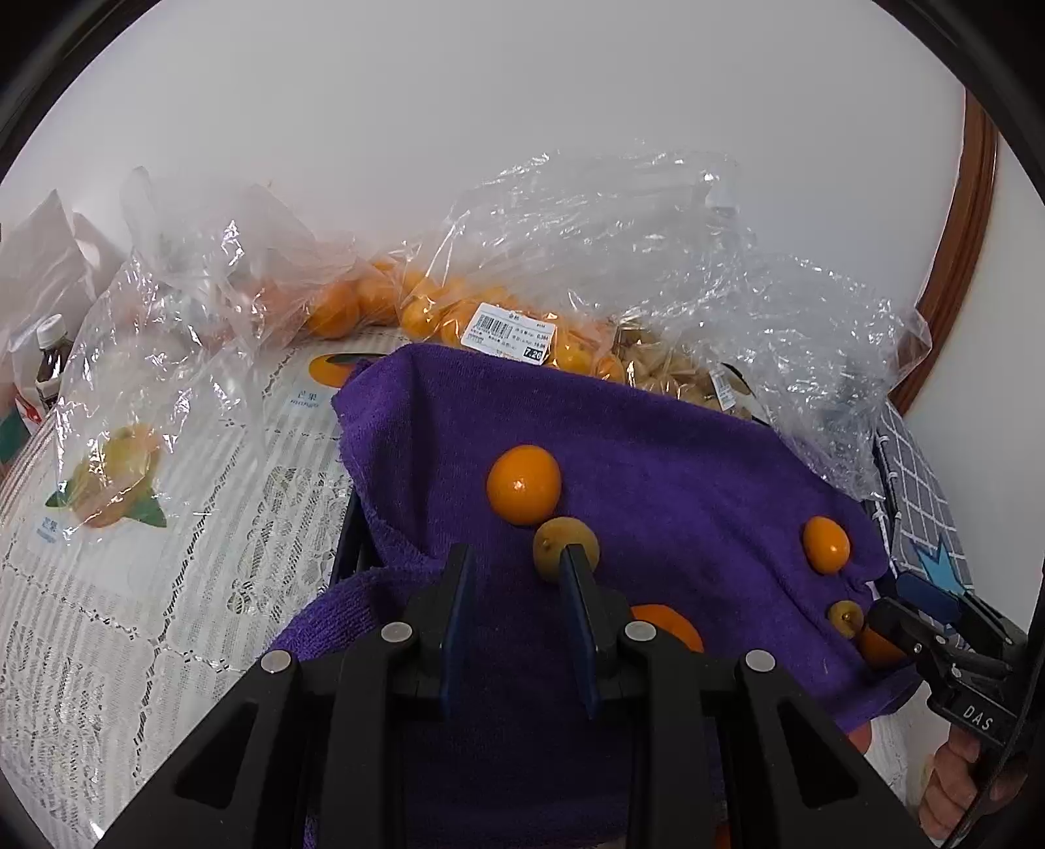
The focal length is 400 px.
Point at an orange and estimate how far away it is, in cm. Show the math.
Pixel: (524, 482)
Edge pixels: (523, 445), (523, 525)
Apparent size = 525 - 445 = 80 px
True size ≈ 3.4 cm
Distance = focal length · true size / apparent size = 400 · 3.4 / 80 = 17.0 cm
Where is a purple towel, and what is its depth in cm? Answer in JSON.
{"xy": [694, 502], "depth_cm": 22.1}
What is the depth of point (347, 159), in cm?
25.5
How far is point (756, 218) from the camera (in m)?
0.314
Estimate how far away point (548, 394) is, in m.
0.217
